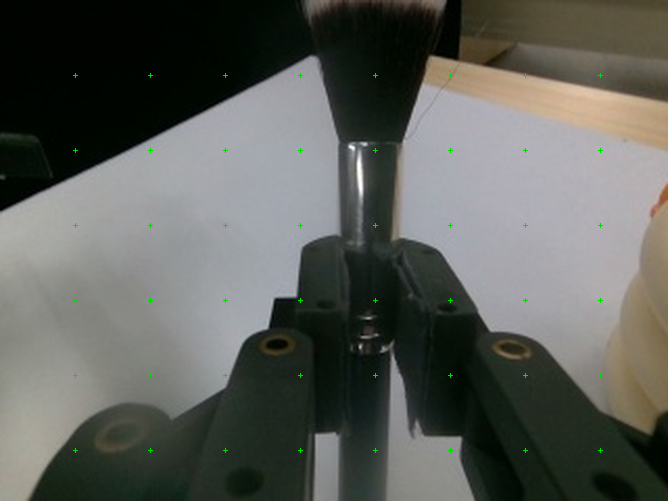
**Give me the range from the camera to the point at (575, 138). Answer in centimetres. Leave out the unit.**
34.4

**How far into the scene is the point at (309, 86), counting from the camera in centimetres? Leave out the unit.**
51.4

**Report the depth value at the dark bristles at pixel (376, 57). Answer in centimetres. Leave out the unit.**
7.4

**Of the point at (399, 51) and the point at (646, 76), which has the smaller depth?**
point at (399, 51)

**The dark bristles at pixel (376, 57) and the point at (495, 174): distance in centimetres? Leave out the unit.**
28.2

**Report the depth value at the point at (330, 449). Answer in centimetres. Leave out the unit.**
20.7

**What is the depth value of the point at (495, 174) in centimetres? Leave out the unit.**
33.2

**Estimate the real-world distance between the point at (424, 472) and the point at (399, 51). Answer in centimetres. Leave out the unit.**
17.7

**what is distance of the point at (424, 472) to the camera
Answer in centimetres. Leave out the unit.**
19.3

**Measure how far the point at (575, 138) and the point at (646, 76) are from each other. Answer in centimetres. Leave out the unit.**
137.5

